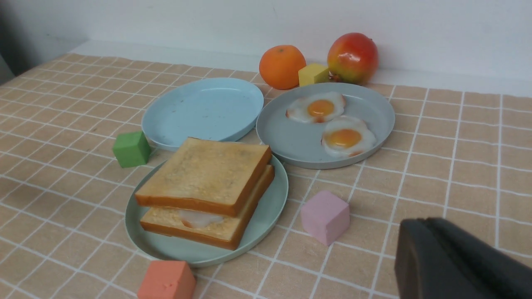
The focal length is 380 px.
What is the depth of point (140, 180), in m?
0.496
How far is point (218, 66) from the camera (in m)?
0.718
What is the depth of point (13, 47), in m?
1.087
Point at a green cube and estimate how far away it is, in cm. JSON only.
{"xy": [131, 150], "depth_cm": 50.3}
